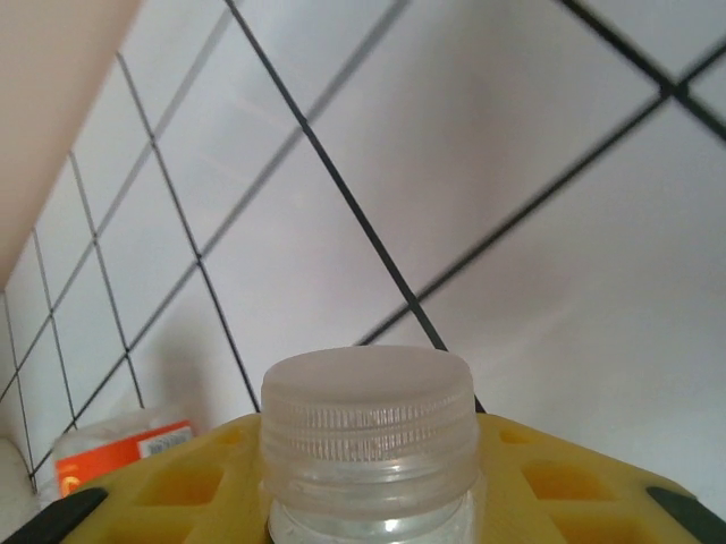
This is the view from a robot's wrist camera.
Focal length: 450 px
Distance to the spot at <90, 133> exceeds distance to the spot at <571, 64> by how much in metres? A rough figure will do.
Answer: 0.22 m
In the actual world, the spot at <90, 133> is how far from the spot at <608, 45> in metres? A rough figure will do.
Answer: 0.37 m
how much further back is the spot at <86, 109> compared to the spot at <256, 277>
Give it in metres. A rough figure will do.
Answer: 0.14 m
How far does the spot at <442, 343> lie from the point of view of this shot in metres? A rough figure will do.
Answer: 0.16 m
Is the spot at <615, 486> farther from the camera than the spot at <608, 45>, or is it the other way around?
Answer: The spot at <608, 45>
